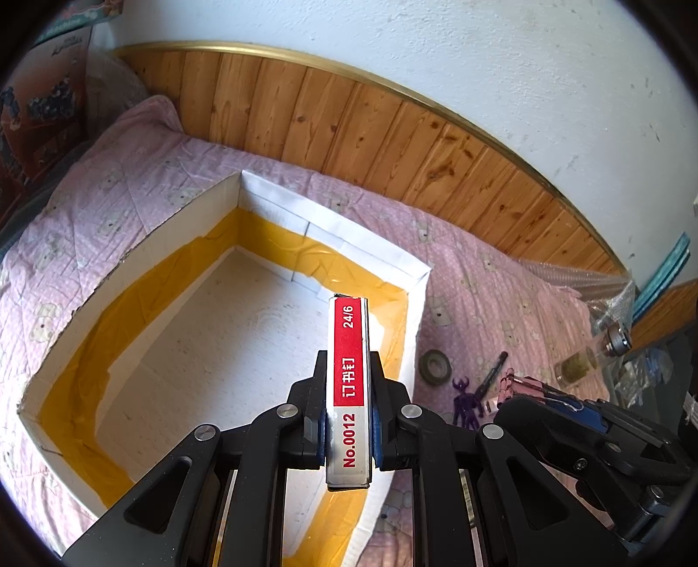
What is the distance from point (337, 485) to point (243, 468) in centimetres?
3.3

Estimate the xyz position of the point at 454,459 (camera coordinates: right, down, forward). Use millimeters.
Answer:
(29, 45, 56)

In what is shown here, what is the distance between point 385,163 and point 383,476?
51.4 centimetres

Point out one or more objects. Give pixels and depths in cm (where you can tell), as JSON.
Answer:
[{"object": "metal cap", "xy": [619, 339]}, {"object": "black marker pen", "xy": [493, 373], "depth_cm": 34.7}]

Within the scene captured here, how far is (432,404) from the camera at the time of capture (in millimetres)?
299

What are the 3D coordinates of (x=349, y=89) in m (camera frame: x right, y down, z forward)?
(0.007, -0.355, 0.384)

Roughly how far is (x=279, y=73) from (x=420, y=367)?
53.7 centimetres

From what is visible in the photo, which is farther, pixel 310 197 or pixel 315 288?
pixel 310 197

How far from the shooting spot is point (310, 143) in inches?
18.71

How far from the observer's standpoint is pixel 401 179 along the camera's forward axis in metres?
0.514

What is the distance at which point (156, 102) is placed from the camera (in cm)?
35.2

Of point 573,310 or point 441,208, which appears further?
point 573,310

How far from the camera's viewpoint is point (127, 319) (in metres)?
0.170

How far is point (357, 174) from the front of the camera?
519mm

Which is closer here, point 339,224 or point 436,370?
point 339,224

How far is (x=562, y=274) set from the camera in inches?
23.97

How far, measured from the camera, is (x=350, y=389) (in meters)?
0.083

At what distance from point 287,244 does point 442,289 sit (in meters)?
0.270
